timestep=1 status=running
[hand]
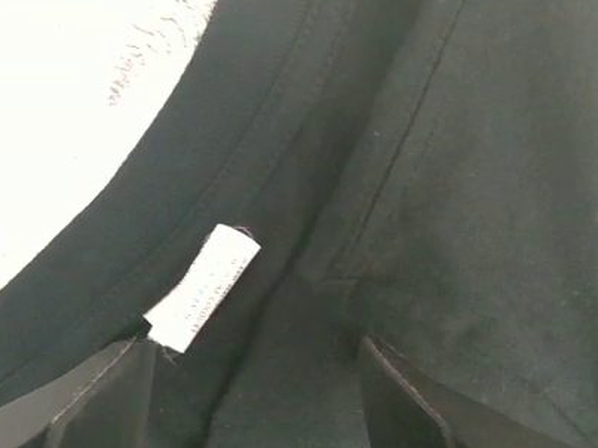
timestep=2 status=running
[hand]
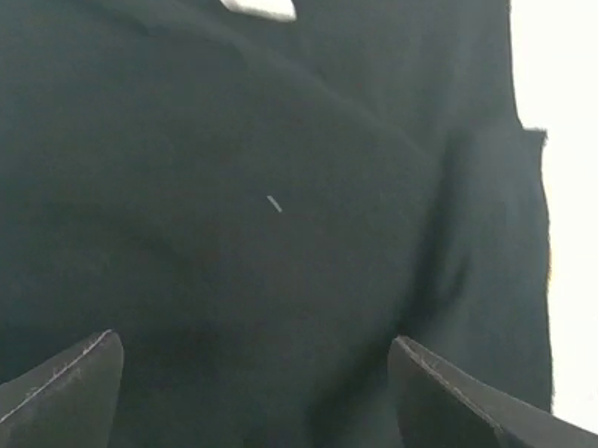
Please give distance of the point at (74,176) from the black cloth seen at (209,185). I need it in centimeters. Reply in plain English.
From the point at (74,176) to the black cloth seen at (209,185) it is 4.6 centimetres.
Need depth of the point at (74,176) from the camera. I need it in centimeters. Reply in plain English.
The z-distance from the camera to the point at (74,176) is 18.3 centimetres.
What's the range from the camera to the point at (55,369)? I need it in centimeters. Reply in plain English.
The point at (55,369) is at a depth of 10.6 centimetres.
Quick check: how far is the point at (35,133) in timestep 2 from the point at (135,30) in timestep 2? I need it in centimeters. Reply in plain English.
The distance separating the point at (35,133) in timestep 2 and the point at (135,30) in timestep 2 is roughly 5.0 centimetres.
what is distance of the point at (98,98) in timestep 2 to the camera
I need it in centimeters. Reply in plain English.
In camera coordinates, the point at (98,98) in timestep 2 has a depth of 19.0 centimetres.
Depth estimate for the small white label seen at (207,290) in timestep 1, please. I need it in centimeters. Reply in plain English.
The small white label seen at (207,290) in timestep 1 sits 13.6 centimetres from the camera.
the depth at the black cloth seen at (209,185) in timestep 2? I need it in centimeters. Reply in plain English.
The photo places the black cloth seen at (209,185) in timestep 2 at a depth of 20.4 centimetres.
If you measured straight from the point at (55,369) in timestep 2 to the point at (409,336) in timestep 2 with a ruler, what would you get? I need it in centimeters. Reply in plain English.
Measured in 3D, the distance from the point at (55,369) in timestep 2 to the point at (409,336) in timestep 2 is 16.4 centimetres.
